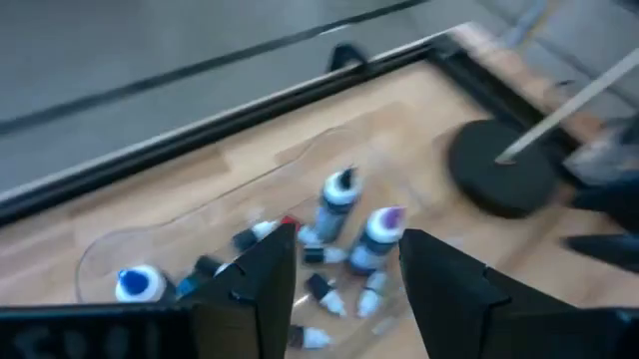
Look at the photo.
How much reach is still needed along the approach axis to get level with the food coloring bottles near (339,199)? I'd say 16 centimetres.
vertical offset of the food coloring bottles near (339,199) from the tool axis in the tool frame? Move the gripper 5 centimetres down.
